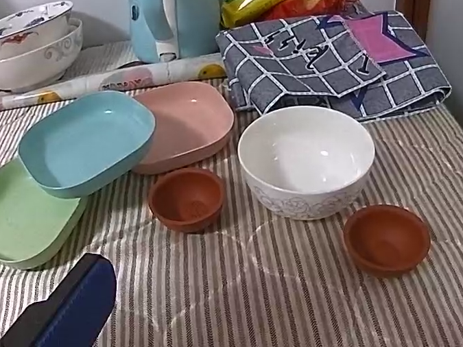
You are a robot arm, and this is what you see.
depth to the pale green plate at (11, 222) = 36.9 cm.
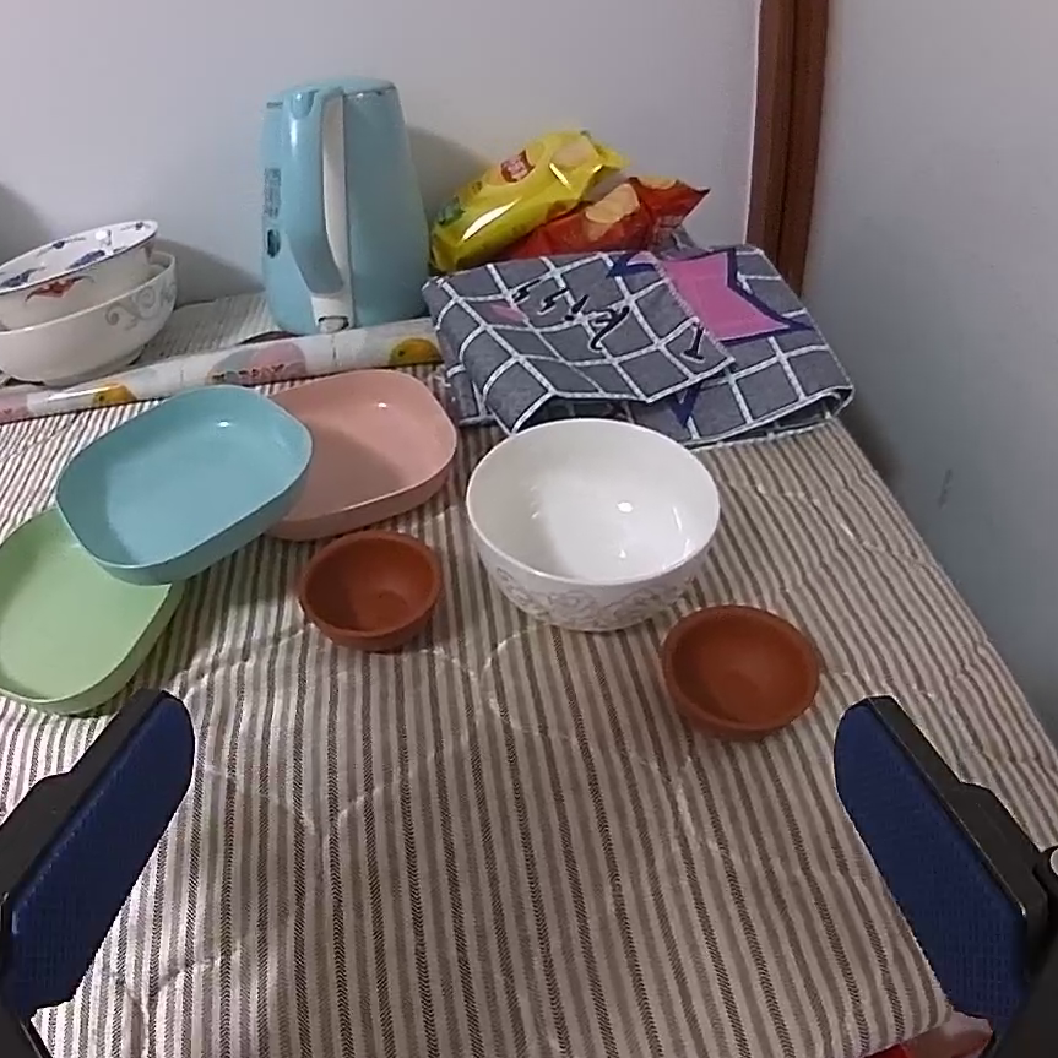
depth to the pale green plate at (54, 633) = 36.7 cm.
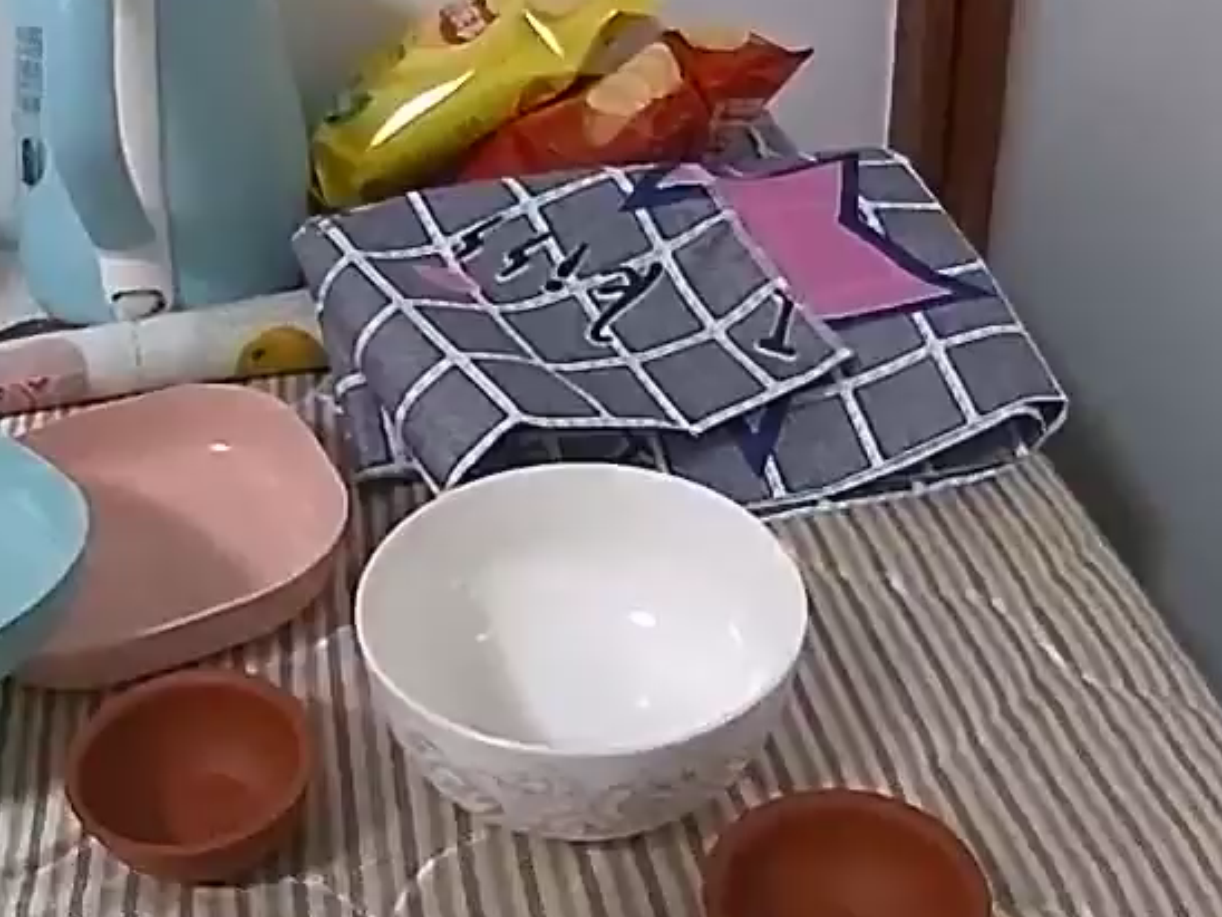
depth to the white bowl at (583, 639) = 41.8 cm.
